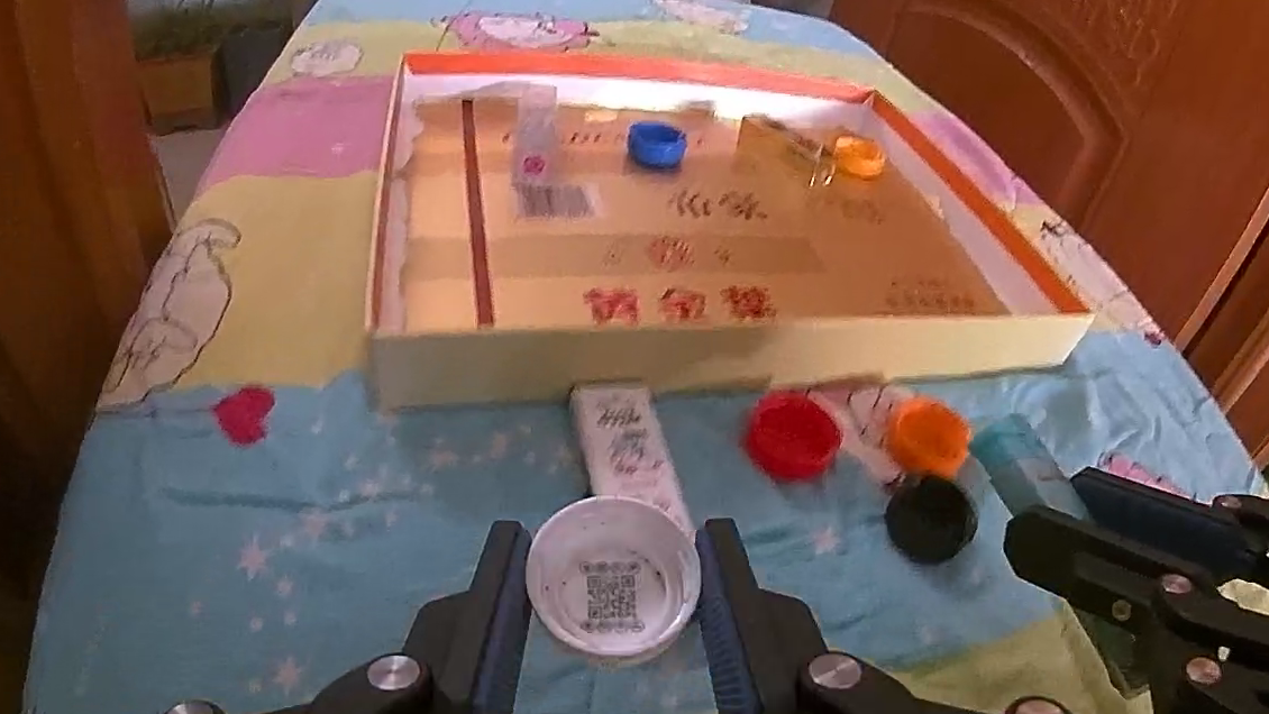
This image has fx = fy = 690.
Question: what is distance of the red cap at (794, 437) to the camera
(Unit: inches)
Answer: 8.7in

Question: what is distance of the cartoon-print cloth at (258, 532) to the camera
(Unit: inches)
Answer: 6.6in

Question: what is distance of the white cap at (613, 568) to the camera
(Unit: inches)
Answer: 4.6in

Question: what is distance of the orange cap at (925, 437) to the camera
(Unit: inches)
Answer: 8.8in

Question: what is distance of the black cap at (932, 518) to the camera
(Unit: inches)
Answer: 7.7in

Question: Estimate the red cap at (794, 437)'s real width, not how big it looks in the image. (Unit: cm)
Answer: 3.0cm

